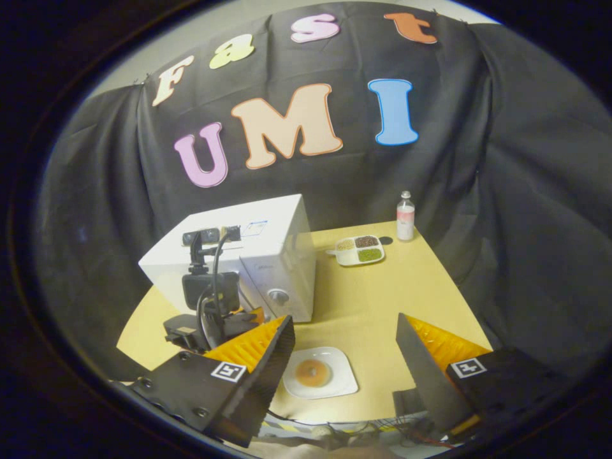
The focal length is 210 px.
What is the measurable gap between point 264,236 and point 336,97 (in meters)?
0.560

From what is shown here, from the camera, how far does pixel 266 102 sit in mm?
578

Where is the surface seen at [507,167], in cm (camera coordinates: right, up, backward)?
(70.2, 27.1, -42.1)

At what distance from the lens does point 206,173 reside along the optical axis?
765 mm

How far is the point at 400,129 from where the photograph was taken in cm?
56.5

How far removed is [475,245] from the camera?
27.76 inches

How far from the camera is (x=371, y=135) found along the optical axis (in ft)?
1.966

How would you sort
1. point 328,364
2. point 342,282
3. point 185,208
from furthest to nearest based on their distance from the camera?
point 185,208 > point 342,282 > point 328,364

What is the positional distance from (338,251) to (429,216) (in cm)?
42.9

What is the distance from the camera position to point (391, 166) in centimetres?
65.2

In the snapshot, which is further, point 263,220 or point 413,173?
point 413,173

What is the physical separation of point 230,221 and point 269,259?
0.222 m

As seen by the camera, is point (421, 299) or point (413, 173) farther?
point (413, 173)

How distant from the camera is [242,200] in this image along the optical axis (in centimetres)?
80.9

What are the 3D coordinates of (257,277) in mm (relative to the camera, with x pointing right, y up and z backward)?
(-95, -102, -373)

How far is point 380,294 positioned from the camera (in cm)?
47.7

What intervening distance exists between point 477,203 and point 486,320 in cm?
69.7
